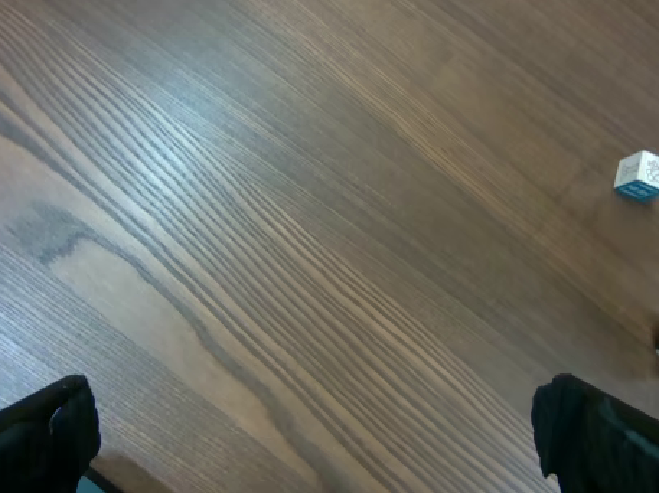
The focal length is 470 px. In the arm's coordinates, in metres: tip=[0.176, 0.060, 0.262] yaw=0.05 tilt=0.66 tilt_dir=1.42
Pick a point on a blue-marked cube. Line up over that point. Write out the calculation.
Blue-marked cube: at (643, 170)
Spot straight below the gripper: (266, 342)
Gap right in the picture: about 0.330 m
Gap up in the picture: about 0.151 m
Picture right, in the arm's axes = (cos(yaw), sin(yaw)) = (cos(0.05), sin(0.05)) = (0.999, 0.050)
Picture up, in the arm's axes = (-sin(yaw), cos(yaw)) = (-0.050, 0.999)
Move = gap right * picture right + gap up * picture up = 0.330 * (0.999, 0.050) + 0.151 * (-0.050, 0.999) = (0.322, 0.167) m
Target = tip + move = (0.176, 0.060) + (0.322, 0.167) = (0.498, 0.227) m
Distance to move = sqrt(0.322^2 + 0.167^2) = 0.363 m
Lined up to begin with (within 0.02 m)? 0.363 >= 0.02, so no
